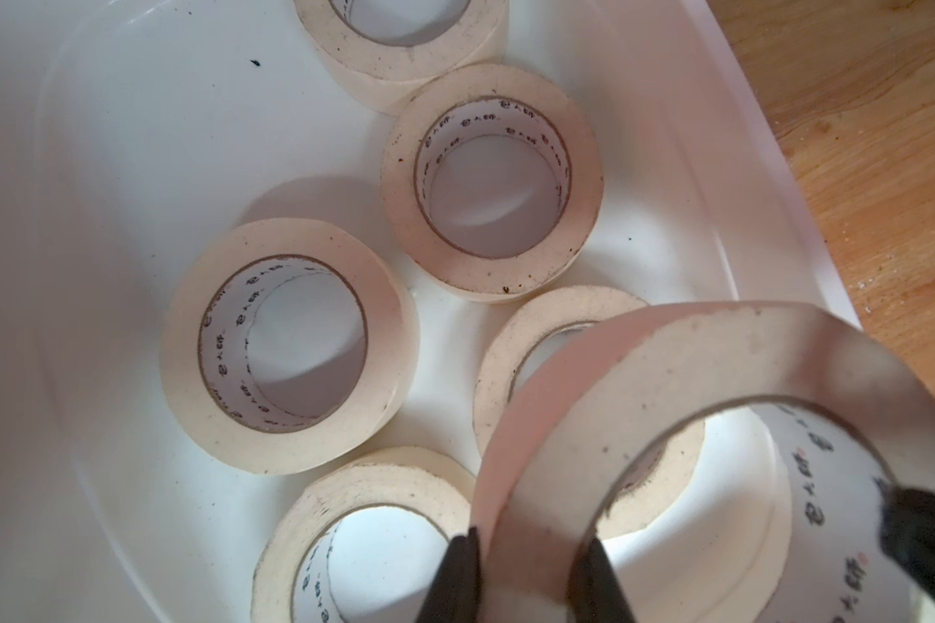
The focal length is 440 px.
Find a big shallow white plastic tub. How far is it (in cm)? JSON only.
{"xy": [96, 133], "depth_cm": 24.6}
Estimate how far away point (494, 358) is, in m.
0.211
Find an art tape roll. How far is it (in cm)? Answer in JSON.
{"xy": [261, 438], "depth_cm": 20.3}
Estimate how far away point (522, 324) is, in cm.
21.3
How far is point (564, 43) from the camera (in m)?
0.261
